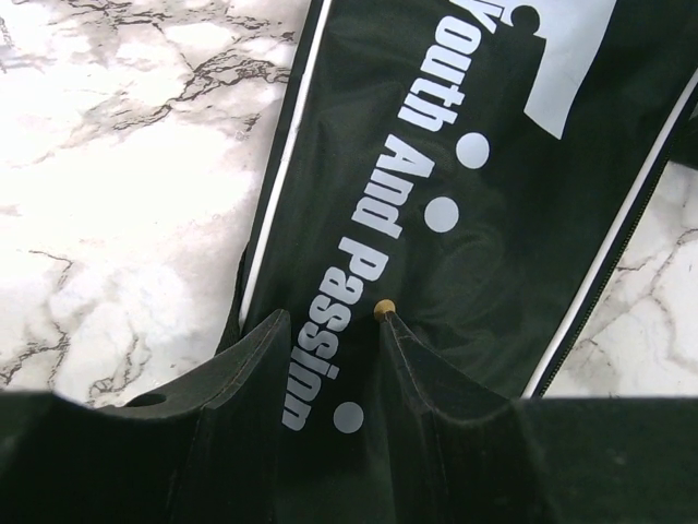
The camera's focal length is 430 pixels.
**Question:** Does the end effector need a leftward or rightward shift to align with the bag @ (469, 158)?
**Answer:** Right

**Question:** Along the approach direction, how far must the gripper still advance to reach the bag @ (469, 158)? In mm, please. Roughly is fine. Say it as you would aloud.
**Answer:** Forty-nine millimetres

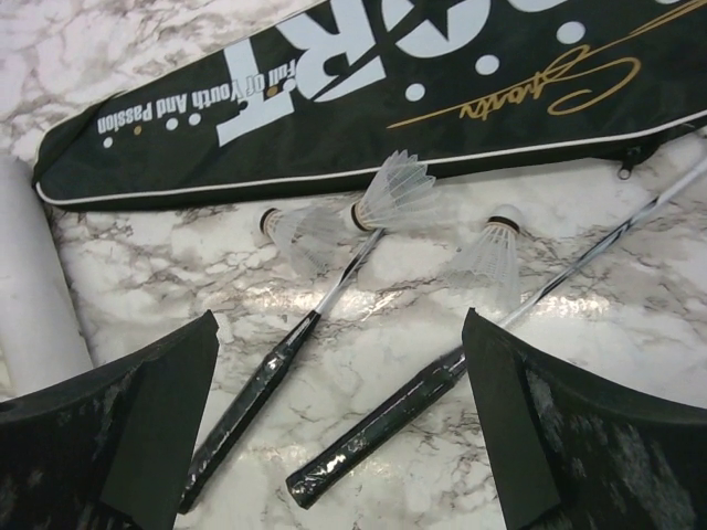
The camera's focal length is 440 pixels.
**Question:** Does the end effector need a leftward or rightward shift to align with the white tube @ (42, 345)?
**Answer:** Left

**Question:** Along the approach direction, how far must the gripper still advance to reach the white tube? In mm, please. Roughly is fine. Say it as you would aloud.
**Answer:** One hundred seventeen millimetres

